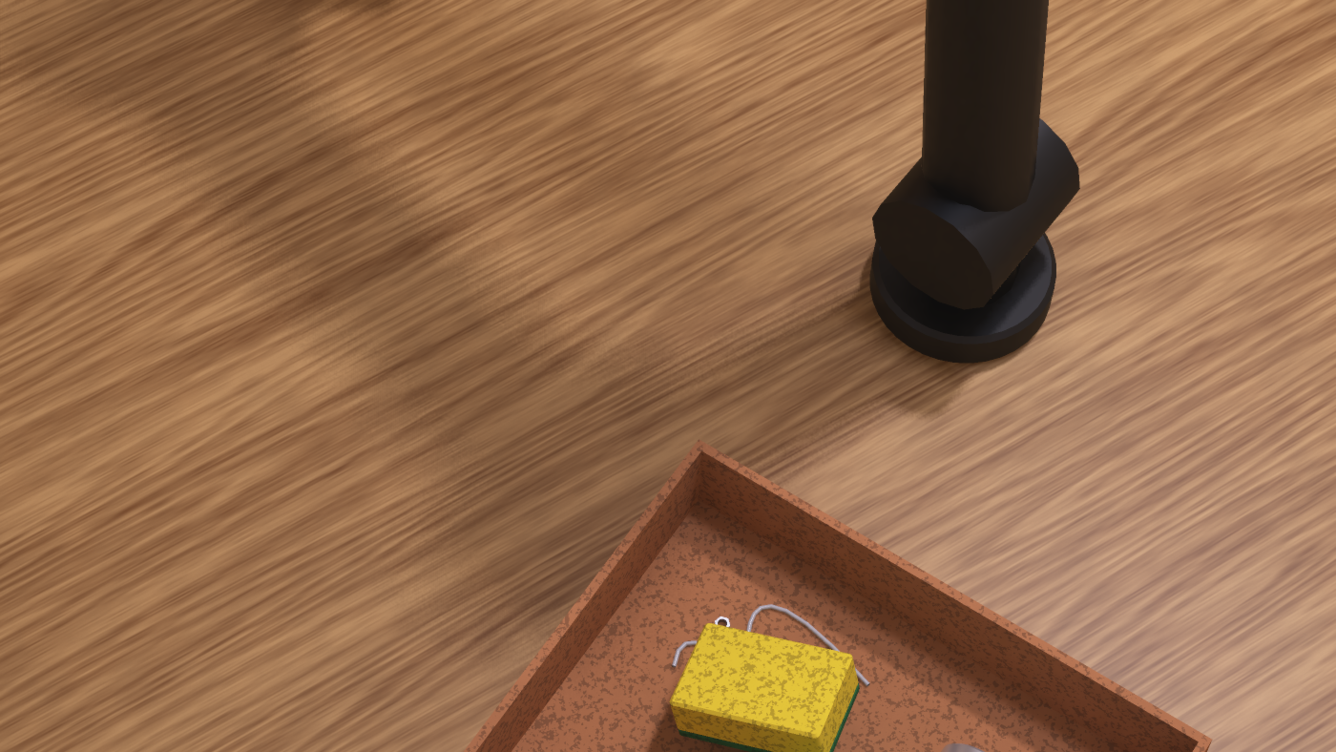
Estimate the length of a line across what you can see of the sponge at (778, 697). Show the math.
Actual size ≈ 11.3 cm
Opposite edges: (681, 676), (849, 713)
Size in the image = √((849 − 681)² + (713 − 676)²) = 172 px
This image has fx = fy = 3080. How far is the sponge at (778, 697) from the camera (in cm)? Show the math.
Depth = focal length × actual size ÷ size in the image = 3080 × 11.3 ÷ 172 = 202.3 cm
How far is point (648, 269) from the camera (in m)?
2.271
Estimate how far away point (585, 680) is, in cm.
210.0
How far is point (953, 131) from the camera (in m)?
2.050
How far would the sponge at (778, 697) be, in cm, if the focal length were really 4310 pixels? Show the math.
Depth = focal length × actual size ÷ size in the image = 4310 × 11.3 ÷ 172 = 283.2 cm
